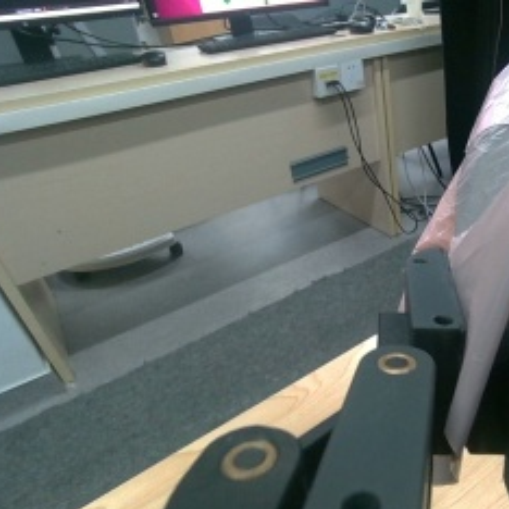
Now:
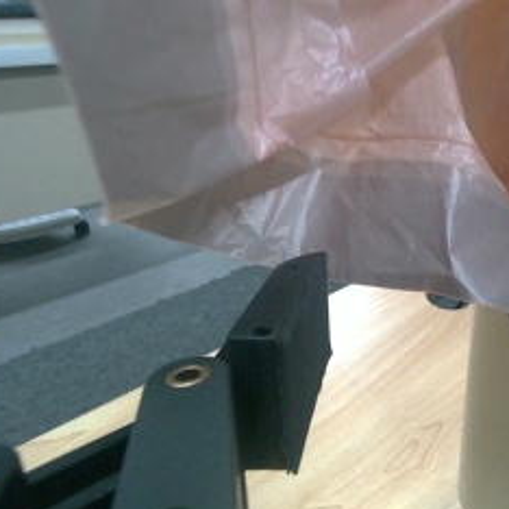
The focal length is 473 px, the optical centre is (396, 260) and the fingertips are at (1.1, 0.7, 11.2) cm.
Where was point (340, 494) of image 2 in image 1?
[460, 503]
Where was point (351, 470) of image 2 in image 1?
[468, 480]
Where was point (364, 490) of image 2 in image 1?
[483, 499]
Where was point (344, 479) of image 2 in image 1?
[462, 489]
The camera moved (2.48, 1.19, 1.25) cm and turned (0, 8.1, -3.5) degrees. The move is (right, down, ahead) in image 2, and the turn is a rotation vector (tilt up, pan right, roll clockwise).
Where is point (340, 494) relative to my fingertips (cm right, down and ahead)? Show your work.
Same point in image 1: (460, 503)
Lens distortion: small
Corrected for the turn = (460, 503) rotated by (0, -8.1, 3.5) degrees = (378, 503)
Shift in x = 378 - 340 = 38 px
Pixels from centre = 378 - 396 = -18 px
Depth = (focal length × move right - pixels from centre × move ahead) / shift = (473 × 2.48 - (-18) × 1.25) / 38 = (1173.04 - (-22.5)) / 38 = 1195.54 / 38 = 31.5 cm
Right of the camera ≈ -3.7 cm
Down from the camera ≈ 15.8 cm
Offset = (right, down, depth) - fingertips = (-3.7, 15.8, 31.5) - (1.1, 0.7, 11.2) = (-4.8, 15.1, 20.3) cm
Is that point where the fingertips would close? no
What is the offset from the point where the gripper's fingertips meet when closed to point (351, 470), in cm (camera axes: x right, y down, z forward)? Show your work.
Same point in image 1: (468, 480)
Lens distortion: small
Corrected for the turn = (468, 480) rotated by (0, -8.1, 3.5) degrees = (387, 480)
Shift in x = 387 - 351 = 36 px
Pixels from centre = 387 - 396 = -9 px
Depth = (focal length × move right - pixels from centre × move ahead) / shift = (473 × 2.48 - (-9) × 1.25) / 36 = (1173.04 - (-11.25)) / 36 = 1184.29 / 36 = 32.9 cm
Right of the camera = (x - centre x) × depth / focal length = (351 - 396) × 32.9 / 473 = -3.1 cm
Down from the camera = (y - centre y) × depth / focal length = (470 - 260) × 32.9 / 473 = 14.6 cm
Offset = (right, down, depth) - fingertips = (-3.1, 14.6, 32.9) - (1.1, 0.7, 11.2) = (-4.2, 13.9, 21.7) cm
Is that point where the fingertips would close? no
